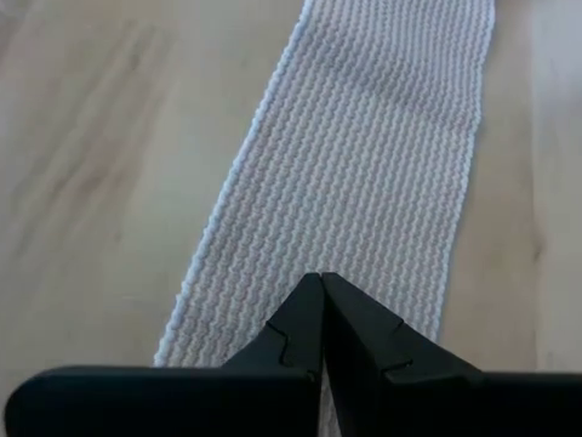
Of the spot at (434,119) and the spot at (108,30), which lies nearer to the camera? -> the spot at (108,30)
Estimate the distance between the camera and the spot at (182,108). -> 11.5 centimeters
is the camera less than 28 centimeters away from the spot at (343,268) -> yes
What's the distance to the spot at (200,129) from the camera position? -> 11.5 centimeters
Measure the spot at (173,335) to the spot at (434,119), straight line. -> 11.4 centimeters
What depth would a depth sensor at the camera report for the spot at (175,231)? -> 10.4 centimeters
